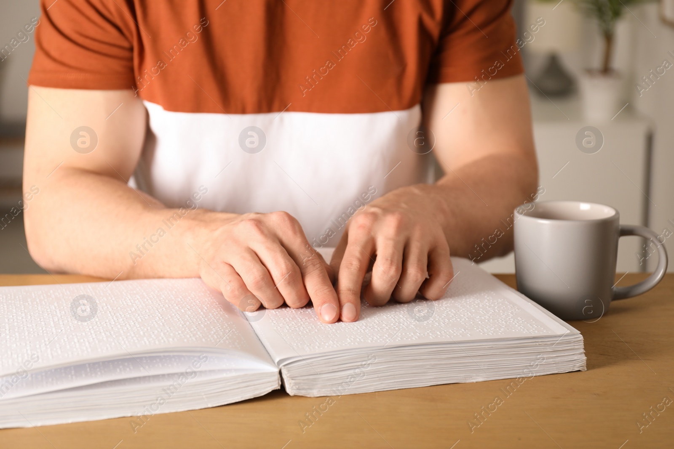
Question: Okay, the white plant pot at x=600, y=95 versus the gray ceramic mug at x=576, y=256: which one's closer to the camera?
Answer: gray ceramic mug

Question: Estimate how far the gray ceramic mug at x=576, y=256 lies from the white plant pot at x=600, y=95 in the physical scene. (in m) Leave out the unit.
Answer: 1.35

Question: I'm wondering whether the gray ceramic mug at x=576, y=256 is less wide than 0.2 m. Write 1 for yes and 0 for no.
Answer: 1

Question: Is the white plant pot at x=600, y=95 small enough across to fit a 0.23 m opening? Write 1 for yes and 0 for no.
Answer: 1

